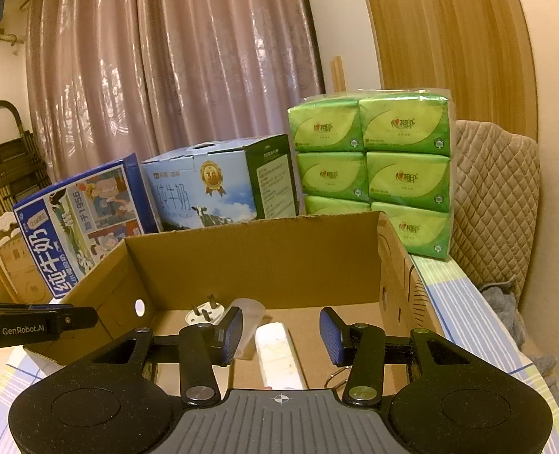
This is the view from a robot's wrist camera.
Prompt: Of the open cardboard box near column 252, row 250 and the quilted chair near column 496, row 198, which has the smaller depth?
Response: the open cardboard box

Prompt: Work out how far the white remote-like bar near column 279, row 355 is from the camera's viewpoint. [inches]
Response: 10.5 inches

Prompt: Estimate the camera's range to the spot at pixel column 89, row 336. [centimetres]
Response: 23.7 centimetres

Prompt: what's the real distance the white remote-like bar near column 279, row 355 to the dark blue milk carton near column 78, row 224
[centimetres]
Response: 41.8 centimetres

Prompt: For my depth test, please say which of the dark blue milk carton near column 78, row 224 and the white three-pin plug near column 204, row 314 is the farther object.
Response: the dark blue milk carton

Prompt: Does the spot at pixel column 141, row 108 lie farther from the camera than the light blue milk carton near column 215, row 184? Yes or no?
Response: yes

